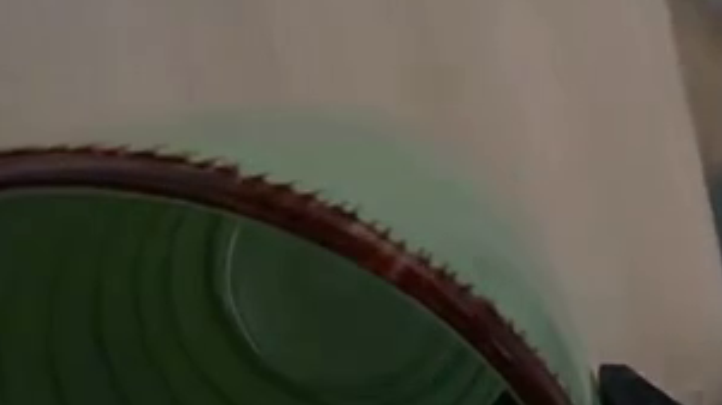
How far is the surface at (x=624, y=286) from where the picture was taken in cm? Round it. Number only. 19
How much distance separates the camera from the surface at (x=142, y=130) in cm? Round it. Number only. 19
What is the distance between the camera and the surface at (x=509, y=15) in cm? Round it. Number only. 19
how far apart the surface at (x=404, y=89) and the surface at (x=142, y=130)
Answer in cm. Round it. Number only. 6
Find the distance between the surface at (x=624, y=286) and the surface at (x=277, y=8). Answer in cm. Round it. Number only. 11
